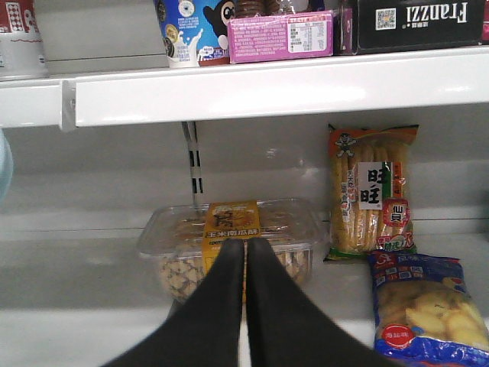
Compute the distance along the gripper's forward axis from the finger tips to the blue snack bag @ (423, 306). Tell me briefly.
Looks like 22.5 centimeters.
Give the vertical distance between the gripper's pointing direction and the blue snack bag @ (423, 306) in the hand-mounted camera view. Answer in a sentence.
Nudge it 21.4 centimeters down.
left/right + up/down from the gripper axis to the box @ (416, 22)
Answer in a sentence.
It's 11.5 centimeters to the right and 7.2 centimeters up.
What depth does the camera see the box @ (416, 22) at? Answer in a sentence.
The box @ (416, 22) sits about 25.0 centimeters away.
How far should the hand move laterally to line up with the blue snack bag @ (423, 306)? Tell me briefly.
19.6 centimeters to the right, roughly.
